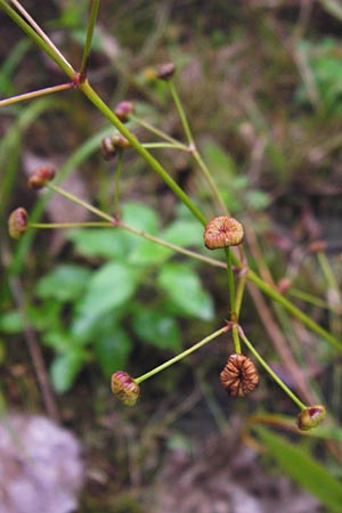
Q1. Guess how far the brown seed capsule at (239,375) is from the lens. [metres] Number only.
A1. 0.13

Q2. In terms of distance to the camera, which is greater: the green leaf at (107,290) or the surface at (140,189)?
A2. surface at (140,189)

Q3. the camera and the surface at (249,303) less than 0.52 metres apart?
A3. Yes

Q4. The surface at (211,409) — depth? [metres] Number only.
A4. 0.24

